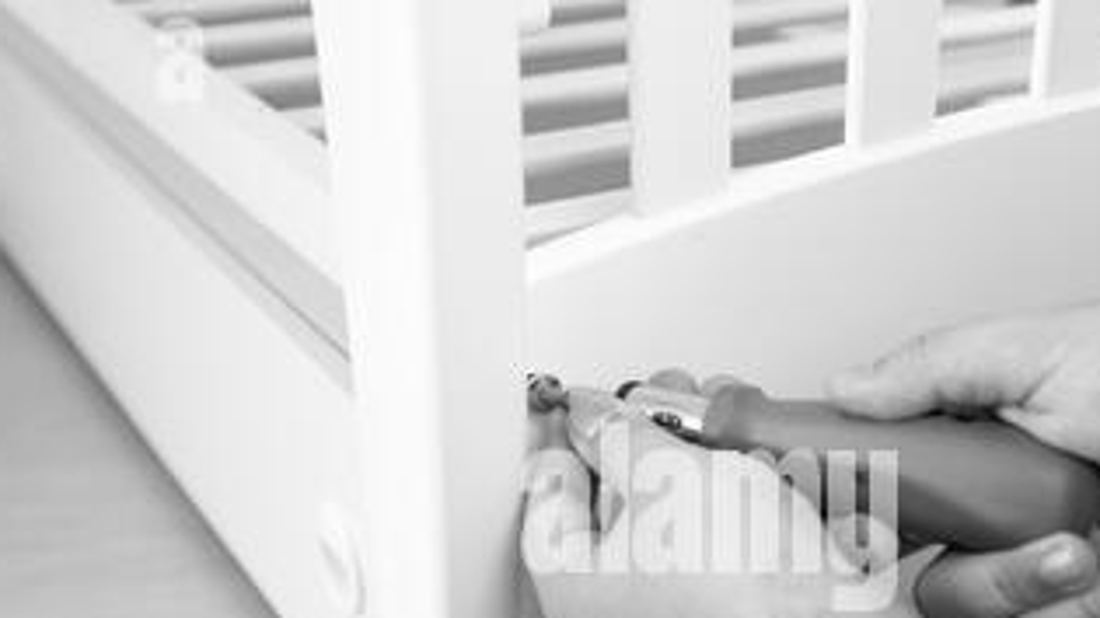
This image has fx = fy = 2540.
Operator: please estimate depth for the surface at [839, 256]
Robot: 76.1 cm
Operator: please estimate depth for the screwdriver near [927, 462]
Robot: 68.2 cm
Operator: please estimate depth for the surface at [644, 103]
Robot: 69.9 cm
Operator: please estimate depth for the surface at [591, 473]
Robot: 71.0 cm
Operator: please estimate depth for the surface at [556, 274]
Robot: 71.0 cm
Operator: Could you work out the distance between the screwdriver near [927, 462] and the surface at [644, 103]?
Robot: 12.6 cm
